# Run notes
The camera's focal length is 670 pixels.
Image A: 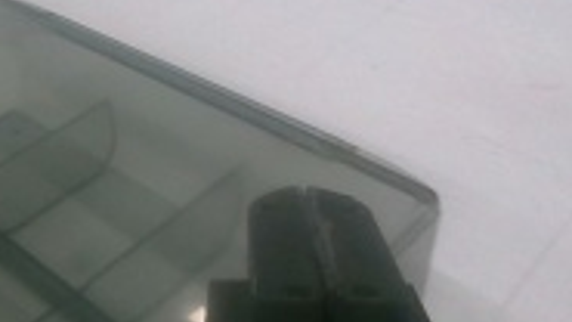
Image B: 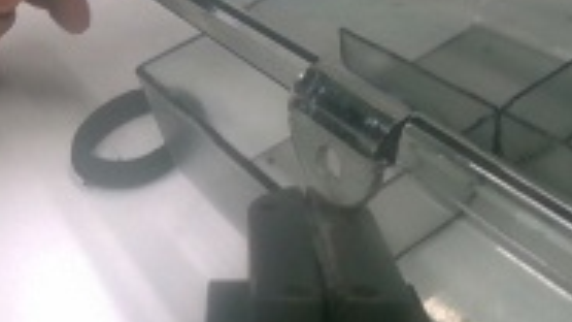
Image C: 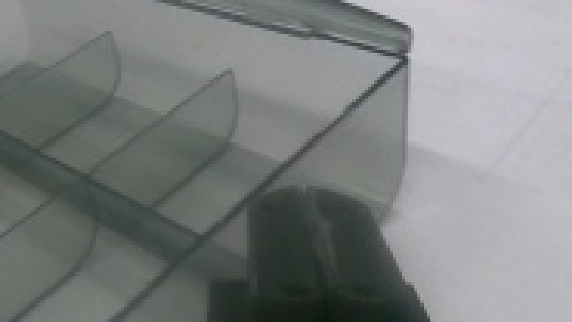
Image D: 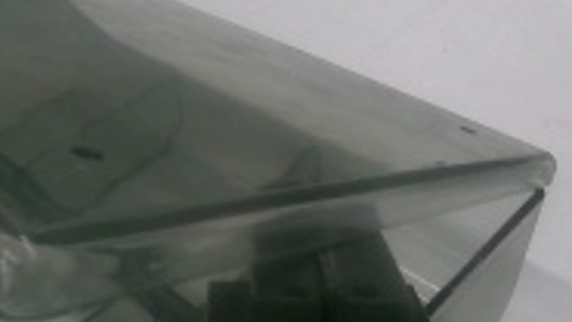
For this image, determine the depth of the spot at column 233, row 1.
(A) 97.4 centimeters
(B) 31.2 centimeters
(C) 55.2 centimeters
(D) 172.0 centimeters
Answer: (B)
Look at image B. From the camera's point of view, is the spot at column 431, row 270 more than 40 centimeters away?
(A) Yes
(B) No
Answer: (B)
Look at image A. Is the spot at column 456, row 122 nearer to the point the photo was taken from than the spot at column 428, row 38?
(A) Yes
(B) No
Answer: (A)
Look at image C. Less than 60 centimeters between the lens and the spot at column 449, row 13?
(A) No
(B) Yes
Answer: (B)
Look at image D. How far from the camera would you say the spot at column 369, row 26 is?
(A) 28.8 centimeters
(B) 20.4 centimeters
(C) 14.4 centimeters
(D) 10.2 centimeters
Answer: (A)
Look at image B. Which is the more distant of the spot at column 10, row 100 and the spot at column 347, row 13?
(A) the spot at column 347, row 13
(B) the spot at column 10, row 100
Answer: (B)
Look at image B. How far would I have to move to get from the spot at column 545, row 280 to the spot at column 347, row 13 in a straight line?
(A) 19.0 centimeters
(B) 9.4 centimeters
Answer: (B)
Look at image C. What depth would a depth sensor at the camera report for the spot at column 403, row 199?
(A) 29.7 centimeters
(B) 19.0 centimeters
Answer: (B)
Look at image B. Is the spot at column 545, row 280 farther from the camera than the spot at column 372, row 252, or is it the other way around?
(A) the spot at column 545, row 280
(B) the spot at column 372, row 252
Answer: (A)
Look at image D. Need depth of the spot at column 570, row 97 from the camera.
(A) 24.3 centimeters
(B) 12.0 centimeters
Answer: (A)
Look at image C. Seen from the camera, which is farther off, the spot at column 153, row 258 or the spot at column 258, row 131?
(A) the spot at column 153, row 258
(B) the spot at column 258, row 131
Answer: (B)
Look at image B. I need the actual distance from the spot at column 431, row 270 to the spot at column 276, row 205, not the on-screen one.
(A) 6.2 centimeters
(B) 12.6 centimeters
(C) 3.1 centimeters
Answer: (A)
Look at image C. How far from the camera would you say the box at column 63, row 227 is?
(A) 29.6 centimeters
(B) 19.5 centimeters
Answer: (B)
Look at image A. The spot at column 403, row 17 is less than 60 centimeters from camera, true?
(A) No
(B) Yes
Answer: (B)
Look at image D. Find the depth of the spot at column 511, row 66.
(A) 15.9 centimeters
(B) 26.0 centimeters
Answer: (B)
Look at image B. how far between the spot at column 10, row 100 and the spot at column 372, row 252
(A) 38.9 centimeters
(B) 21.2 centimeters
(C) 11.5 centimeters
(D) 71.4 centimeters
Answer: (B)
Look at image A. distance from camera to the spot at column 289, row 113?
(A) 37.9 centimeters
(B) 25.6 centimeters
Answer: (B)
